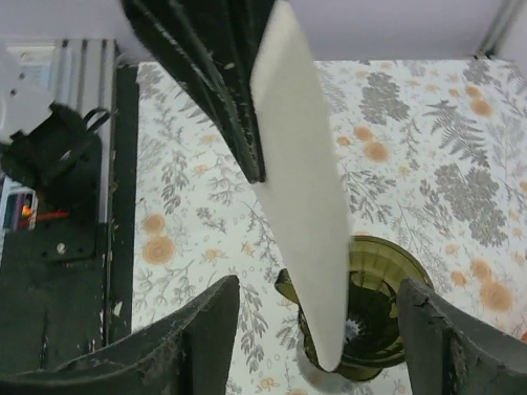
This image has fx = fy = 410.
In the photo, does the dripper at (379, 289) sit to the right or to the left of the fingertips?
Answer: right
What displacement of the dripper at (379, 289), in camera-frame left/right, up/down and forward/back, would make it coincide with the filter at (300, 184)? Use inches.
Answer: left by 2.3, up by 2.6, back by 7.5
